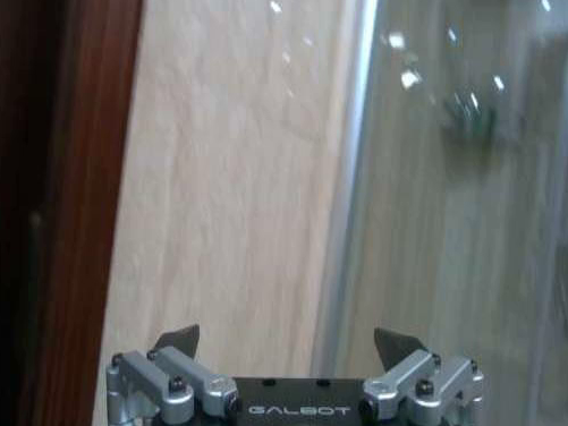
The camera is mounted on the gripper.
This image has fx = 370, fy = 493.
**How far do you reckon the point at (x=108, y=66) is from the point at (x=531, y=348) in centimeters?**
69.5 centimeters

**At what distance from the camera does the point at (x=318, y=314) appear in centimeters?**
79.9 centimeters

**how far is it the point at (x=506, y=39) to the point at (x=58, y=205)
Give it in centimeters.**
74.5 centimeters

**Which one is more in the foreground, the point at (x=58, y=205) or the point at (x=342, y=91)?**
The point at (x=58, y=205)

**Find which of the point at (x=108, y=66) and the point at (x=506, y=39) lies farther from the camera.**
The point at (x=506, y=39)

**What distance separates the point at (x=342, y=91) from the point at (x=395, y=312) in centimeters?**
36.3 centimeters

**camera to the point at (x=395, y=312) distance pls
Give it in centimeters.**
73.1 centimeters

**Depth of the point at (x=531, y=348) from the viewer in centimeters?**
60.8 centimeters

